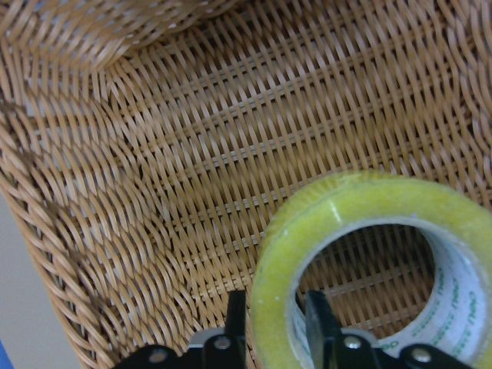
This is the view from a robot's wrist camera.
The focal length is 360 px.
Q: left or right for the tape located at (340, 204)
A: Right.
